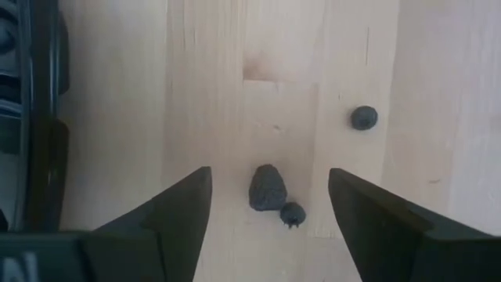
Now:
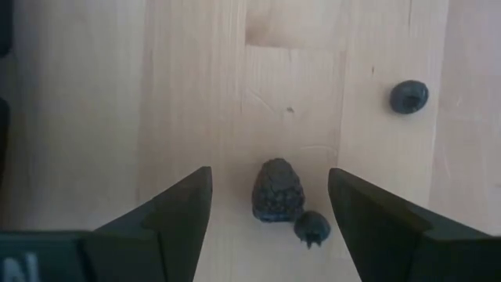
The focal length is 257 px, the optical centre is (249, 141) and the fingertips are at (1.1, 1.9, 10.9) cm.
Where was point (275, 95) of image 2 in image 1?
[265, 116]
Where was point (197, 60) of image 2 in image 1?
[207, 91]
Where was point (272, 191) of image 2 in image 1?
[263, 188]
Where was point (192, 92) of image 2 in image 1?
[203, 114]
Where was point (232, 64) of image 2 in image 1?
[233, 94]
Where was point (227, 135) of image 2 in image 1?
[229, 148]
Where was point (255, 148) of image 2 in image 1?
[251, 156]
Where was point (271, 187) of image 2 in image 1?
[262, 185]
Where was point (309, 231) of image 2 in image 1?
[290, 217]
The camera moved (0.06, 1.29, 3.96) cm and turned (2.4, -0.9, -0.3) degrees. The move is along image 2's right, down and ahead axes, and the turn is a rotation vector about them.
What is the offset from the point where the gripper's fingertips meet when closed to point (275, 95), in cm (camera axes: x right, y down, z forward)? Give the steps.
Match in image 1: (265, 116)
Lens distortion: small
Without the rotation = (265, 116) rotated by (-2.4, 0.9, 0.3) degrees = (269, 127)
Shift in y = 127 - 95 = 32 px
Pixels from centre = 127 - 141 = -14 px
Depth = (focal length × move down - pixels from centre × move ahead) / shift = (257 × 1.29 - (-14) × 3.96) / 32 = (331.53 - (-55.44)) / 32 = 386.97 / 32 = 12.1 cm
Right of the camera = (x - centre x) × depth / focal length = (275 - 249) × 12.1 / 257 = 1.2 cm
Down from the camera = (y - centre y) × depth / focal length = (95 - 141) × 12.1 / 257 = -2.2 cm
From the fingertips = (right, down, depth) - fingertips = (1.2, -2.2, 12.1) - (1.1, 1.9, 10.9) = (0.1, -4.1, 1.2) cm
Is that point where the fingertips would close? no
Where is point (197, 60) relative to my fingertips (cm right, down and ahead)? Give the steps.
Match in image 1: (207, 91)
Lens distortion: small
Without the rotation = (207, 91) rotated by (-2.4, 0.9, 0.3) degrees = (212, 102)
Shift in y = 102 - 60 = 42 px
Pixels from centre = 102 - 141 = -39 px
Depth = (focal length × move down - pixels from centre × move ahead) / shift = (257 × 1.29 - (-39) × 3.96) / 42 = (331.53 - (-154.44)) / 42 = 485.97 / 42 = 11.6 cm
Right of the camera = (x - centre x) × depth / focal length = (197 - 249) × 11.6 / 257 = -2.3 cm
Down from the camera = (y - centre y) × depth / focal length = (60 - 141) × 11.6 / 257 = -3.7 cm
From the fingertips = (right, down, depth) - fingertips = (-2.3, -3.7, 11.6) - (1.1, 1.9, 10.9) = (-3.4, -5.6, 0.7) cm
Is that point where the fingertips would close? no
